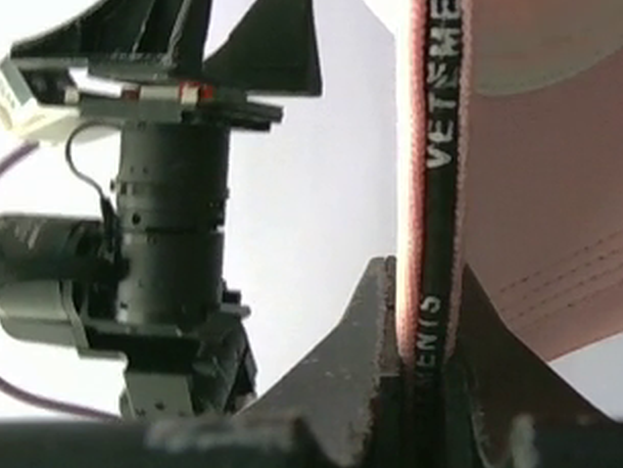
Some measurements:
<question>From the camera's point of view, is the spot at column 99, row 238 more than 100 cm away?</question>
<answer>no</answer>
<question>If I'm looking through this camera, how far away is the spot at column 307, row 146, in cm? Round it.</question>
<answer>88 cm</answer>
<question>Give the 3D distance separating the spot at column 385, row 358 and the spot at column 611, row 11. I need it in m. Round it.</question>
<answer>0.11 m</answer>
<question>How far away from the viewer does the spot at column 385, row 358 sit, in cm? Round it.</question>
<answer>10 cm</answer>
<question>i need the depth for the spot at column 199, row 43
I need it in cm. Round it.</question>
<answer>38 cm</answer>
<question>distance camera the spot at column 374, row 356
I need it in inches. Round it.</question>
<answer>4 in</answer>
